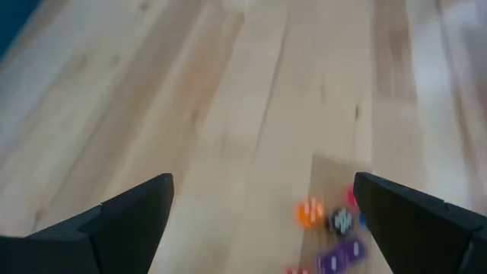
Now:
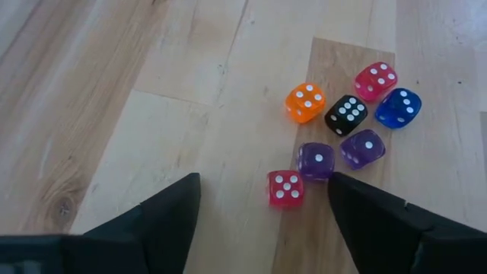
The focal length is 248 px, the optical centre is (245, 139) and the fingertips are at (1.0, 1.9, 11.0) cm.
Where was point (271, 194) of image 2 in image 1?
out of view
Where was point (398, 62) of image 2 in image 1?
[375, 172]
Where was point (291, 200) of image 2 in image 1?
out of view
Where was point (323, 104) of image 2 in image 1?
[322, 212]
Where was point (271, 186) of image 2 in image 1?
out of view
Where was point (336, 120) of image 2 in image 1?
[333, 230]
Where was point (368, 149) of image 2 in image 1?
[356, 257]
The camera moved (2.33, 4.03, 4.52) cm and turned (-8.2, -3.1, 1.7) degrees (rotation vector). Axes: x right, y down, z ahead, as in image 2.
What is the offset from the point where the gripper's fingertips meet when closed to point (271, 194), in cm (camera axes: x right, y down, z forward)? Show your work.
In image 1: out of view, so can't triangulate
Estimated depth ≈ 10.2 cm
Right of the camera = (x − centre x) × depth / focal length = (271 − 245) × 10.2 / 248 = 1.1 cm
Down from the camera = (y − centre y) × depth / focal length = (194 − 139) × 10.2 / 248 = 2.3 cm
From the fingertips = (right, down, depth) − fingertips = (1.1, 2.3, 10.2) − (1.0, 1.9, 11.0) = (0.1, 0.4, -0.8) cm
Between the fingers? yes
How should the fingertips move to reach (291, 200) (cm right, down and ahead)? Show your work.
In image 1: out of view, so can't triangulate
Estimated depth ≈ 10.1 cm
Right of the camera = (x − centre x) × depth / focal length = (291 − 245) × 10.1 / 248 = 1.9 cm
Down from the camera = (y − centre y) × depth / focal length = (200 − 139) × 10.1 / 248 = 2.5 cm
From the fingertips = (right, down, depth) − fingertips = (1.9, 2.5, 10.1) − (1.0, 1.9, 11.0) = (0.9, 0.6, -0.9) cm
Between the fingers? yes
